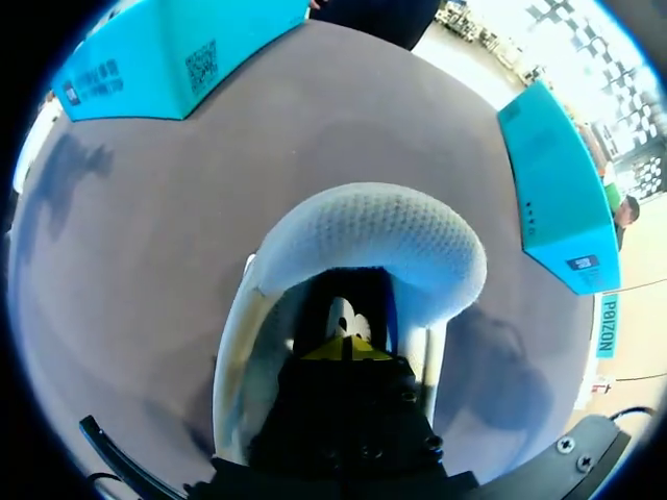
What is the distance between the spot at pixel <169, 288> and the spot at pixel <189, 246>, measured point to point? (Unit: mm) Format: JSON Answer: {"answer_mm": 33}
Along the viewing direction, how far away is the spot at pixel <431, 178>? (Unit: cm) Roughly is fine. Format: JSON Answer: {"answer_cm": 19}
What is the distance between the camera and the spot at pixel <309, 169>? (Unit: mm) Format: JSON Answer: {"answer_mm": 156}
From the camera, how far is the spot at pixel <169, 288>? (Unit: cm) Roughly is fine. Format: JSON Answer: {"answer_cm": 11}
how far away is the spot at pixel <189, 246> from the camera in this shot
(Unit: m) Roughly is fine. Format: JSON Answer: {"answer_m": 0.12}
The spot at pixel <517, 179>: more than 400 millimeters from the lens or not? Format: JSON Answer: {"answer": false}
